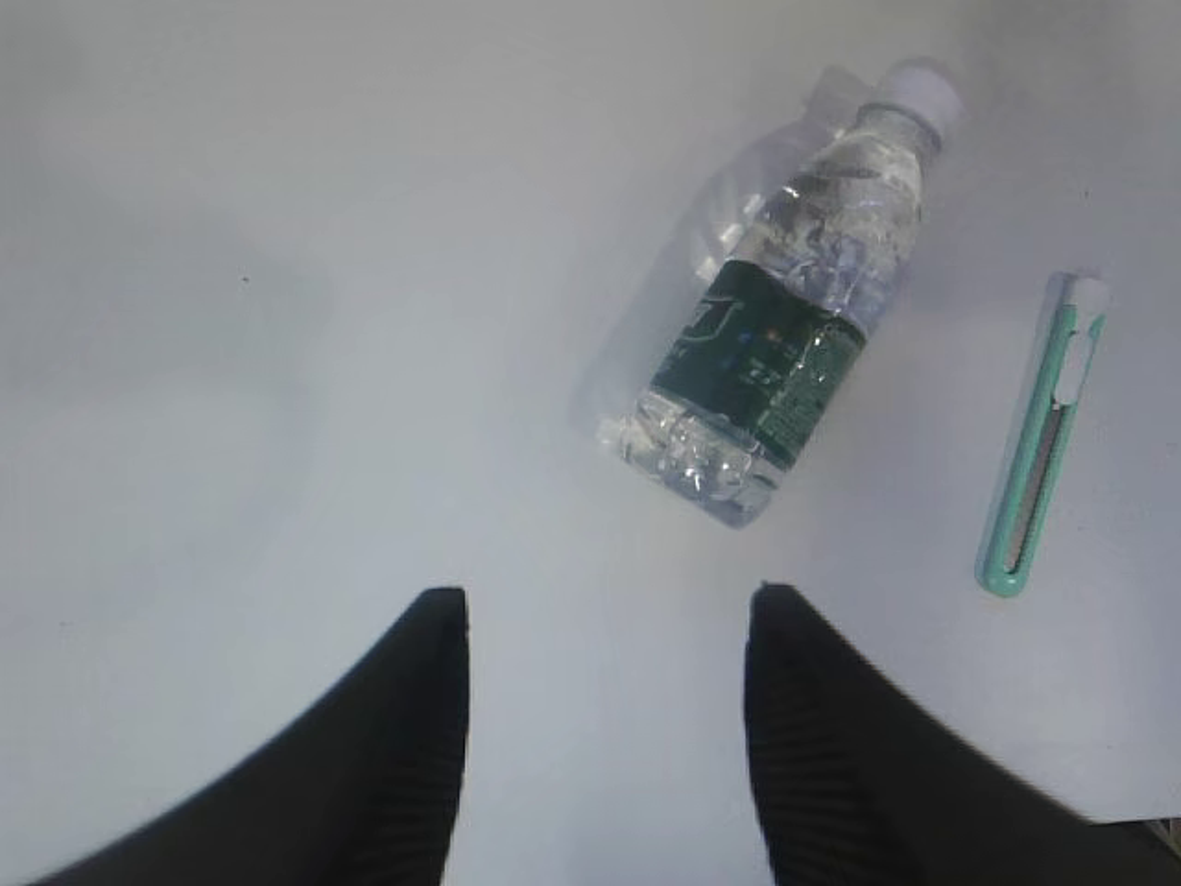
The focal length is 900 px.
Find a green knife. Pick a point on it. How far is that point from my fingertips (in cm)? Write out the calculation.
Where the fingertips would meet: pixel (608, 651), depth ≈ 12.0 cm
Green knife: pixel (1037, 443), depth ≈ 35.8 cm
Forward = object depth − fingertip depth = 35.8 − 12.0 = 23.8 cm
Right of the fingertips ≈ 17.3 cm
Down from the fingertips ≈ -2.0 cm
Straight-line distance = √(forward² + right² + down²) = √(23.8² + 17.3² + (-2.0)²) = 29.5 cm
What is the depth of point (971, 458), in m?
0.365
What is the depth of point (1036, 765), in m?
0.360
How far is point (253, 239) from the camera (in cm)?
37.2
